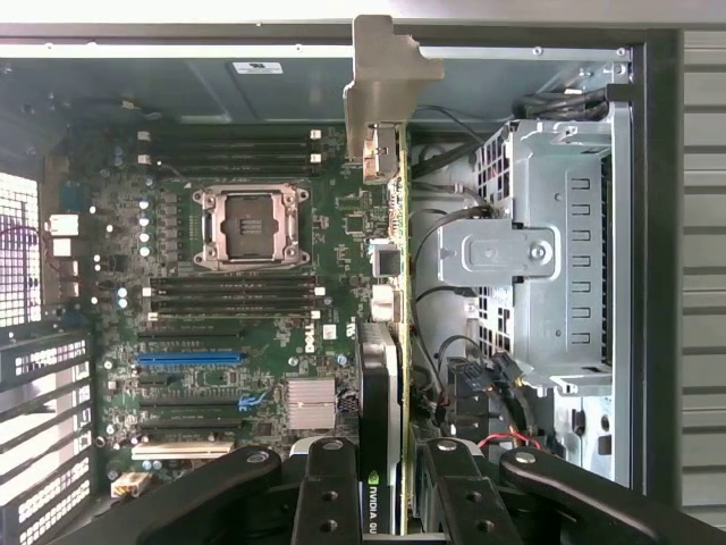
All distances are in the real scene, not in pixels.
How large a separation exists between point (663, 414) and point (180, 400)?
36.8 centimetres

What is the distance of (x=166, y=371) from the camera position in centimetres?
39.7

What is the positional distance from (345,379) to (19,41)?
324 mm

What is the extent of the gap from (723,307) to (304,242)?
0.379 meters

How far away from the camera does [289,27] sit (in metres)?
0.249

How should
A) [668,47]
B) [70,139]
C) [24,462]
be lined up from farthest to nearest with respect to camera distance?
[70,139]
[24,462]
[668,47]

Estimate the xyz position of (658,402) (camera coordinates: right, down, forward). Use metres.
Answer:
(0.176, 0.074, 0.263)

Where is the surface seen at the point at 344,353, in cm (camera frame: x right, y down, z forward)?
(-1.6, 6.8, 40.4)

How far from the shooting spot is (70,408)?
0.363 m

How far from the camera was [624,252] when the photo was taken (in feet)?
0.856

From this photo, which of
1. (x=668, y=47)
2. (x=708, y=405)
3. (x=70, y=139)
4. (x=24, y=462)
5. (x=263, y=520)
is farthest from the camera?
(x=708, y=405)

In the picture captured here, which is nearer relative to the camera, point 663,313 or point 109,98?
point 663,313

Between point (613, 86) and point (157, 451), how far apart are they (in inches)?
17.26

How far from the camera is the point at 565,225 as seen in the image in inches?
12.87

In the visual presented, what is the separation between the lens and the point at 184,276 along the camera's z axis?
0.394m

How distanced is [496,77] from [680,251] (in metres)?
0.158

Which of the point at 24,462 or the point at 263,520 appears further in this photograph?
the point at 24,462

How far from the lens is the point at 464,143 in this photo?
0.415 m

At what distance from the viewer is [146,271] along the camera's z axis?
395 millimetres

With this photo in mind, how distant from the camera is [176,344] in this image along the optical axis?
397 mm

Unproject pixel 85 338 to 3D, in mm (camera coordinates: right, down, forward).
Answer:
(-240, 53, 384)

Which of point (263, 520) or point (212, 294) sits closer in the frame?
point (263, 520)

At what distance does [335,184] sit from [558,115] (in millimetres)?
187
